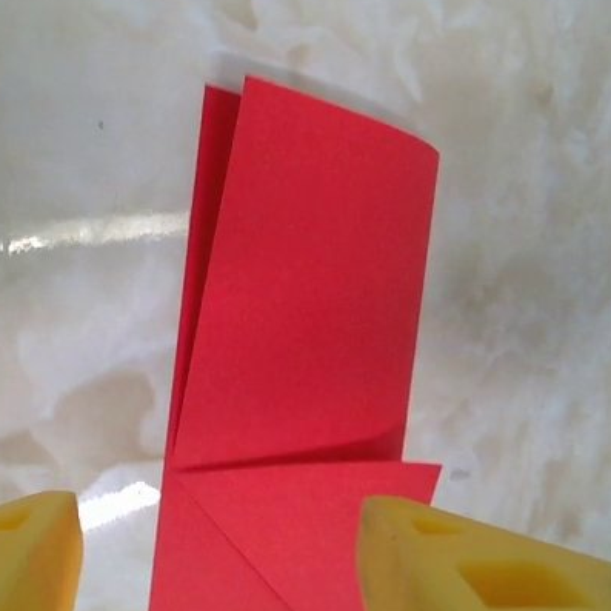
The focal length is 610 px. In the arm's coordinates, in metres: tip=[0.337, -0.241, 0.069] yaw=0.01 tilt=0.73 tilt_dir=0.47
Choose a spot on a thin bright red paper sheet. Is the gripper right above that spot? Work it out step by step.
Thin bright red paper sheet: at (313, 197)
Going straight down, the gripper lands at: (67, 424)
Error right in the picture ≈ 0.075 m
Error up in the picture ≈ 0.051 m
Picture right, in the arm's axes = (cos(yaw), sin(yaw)) = (cos(0.01), sin(0.01)) = (1.000, 0.010)
Picture up, in the arm's axes = (-sin(yaw), cos(yaw)) = (-0.010, 1.000)
Move = error right · picture right + error up · picture up = 0.075 · (1.000, 0.010) + 0.051 · (-0.010, 1.000) = (0.074, 0.052) m
Target = tip + move = (0.337, -0.241) + (0.074, 0.052) = (0.411, -0.189) m
Distance to move = √(0.074² + 0.052²) = 0.090 m
Lined up (within 0.02 m)? 0.090 ≥ 0.02, so no
